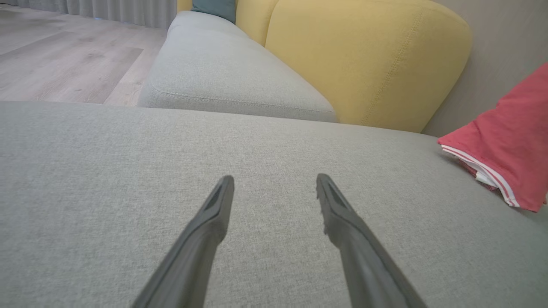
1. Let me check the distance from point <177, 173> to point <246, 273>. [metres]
approximately 0.119 m
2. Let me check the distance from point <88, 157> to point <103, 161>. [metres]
approximately 0.016 m
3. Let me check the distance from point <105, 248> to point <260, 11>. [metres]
approximately 1.809 m
